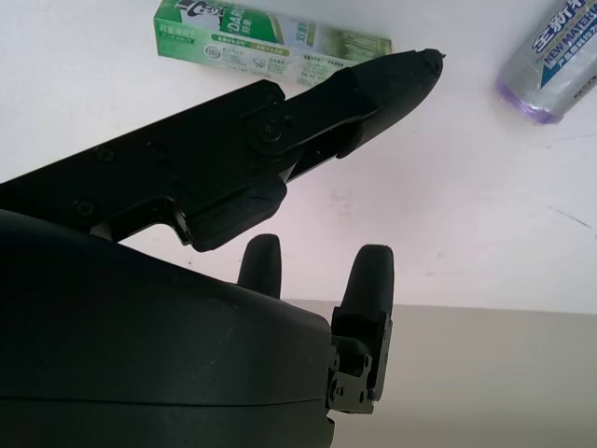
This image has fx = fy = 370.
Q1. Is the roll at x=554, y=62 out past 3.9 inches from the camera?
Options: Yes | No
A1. Yes

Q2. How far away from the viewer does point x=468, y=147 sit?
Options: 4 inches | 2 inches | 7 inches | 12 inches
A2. 12 inches

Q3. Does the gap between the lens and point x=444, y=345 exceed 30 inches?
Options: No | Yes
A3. No

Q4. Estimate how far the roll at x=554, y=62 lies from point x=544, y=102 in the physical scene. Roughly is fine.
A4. 1 inch

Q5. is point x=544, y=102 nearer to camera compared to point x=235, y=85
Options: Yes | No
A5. Yes

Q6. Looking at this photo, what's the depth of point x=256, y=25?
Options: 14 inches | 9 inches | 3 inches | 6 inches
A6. 9 inches

